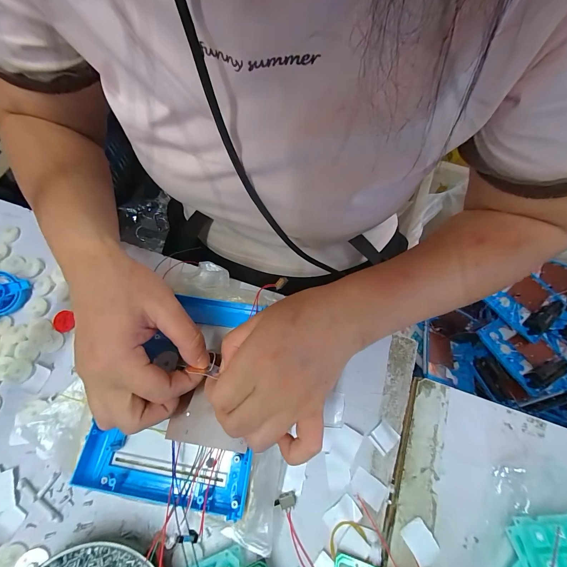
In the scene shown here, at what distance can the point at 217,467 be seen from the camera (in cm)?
22.4

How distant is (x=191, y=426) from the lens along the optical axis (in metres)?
0.229

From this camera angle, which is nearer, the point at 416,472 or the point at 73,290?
the point at 73,290

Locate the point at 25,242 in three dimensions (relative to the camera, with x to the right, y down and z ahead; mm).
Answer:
(-318, -50, 341)

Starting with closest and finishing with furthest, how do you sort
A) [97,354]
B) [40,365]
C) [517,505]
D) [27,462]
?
[97,354] < [517,505] < [27,462] < [40,365]

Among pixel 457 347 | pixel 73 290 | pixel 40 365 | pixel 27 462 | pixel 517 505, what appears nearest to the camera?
pixel 73 290

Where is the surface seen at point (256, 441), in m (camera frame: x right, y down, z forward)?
(-0.019, 0.108, 0.192)

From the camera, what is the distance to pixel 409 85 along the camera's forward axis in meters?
0.156

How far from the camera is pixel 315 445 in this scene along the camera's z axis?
192 millimetres

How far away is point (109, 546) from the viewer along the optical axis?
0.212 m

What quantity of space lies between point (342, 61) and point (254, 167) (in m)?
0.086

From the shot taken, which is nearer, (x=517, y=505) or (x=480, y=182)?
(x=517, y=505)

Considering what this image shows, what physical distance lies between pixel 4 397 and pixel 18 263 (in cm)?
15.0

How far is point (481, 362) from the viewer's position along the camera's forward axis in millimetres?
666

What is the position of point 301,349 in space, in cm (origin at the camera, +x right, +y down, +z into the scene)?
(1.2, 4.5, 19.1)

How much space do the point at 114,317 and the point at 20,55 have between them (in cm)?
22.8

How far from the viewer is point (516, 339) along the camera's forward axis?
661 millimetres

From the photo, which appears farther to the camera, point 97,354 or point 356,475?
point 356,475

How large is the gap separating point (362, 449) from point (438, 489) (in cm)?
6.3

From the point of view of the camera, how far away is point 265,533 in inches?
8.24

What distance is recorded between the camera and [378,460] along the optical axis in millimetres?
254

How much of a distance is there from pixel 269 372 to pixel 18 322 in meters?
0.300

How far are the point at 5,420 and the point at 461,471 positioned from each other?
0.415 meters
